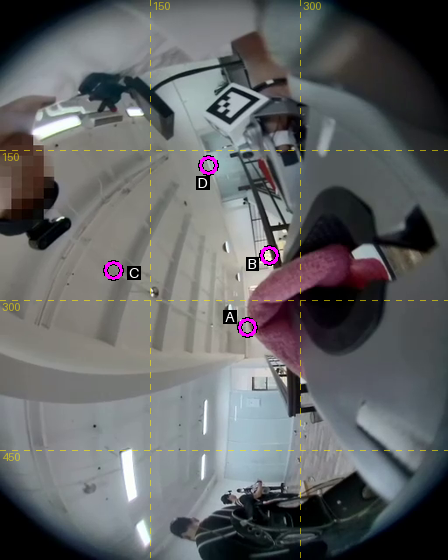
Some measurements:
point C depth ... 2.06 m
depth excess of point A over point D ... 2.87 m
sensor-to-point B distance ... 6.95 m
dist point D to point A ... 7.84 m
